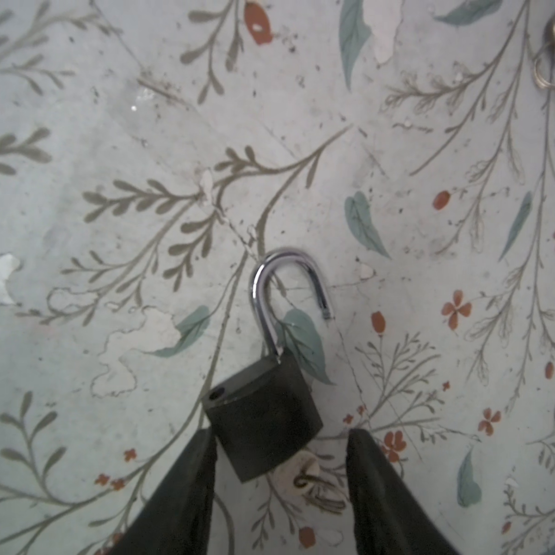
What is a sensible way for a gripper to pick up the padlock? Grip the solid body by its opposite sides, leaving the swinging shackle free.
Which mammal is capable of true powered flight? The bat
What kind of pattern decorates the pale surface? It has a botanical pattern of leafy branches, blue-green leaves and small reddish flowers.
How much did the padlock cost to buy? Can't tell from the photo
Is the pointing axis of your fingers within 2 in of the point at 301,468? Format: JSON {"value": true}
